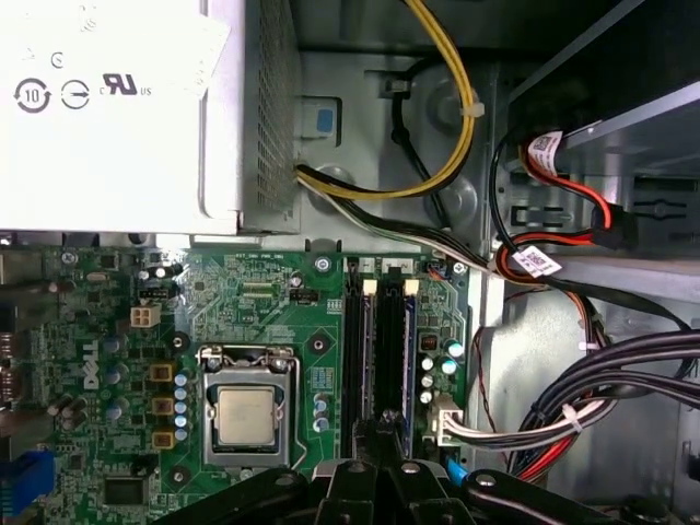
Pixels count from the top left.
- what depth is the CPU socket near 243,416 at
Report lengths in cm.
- It's roughly 22.9 centimeters from the lens.
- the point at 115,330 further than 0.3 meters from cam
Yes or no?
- No.
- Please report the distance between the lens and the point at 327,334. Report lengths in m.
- Around 0.234 meters.
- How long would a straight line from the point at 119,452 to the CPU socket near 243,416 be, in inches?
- 2.9 inches or so.
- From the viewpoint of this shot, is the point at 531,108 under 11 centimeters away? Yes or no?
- No.
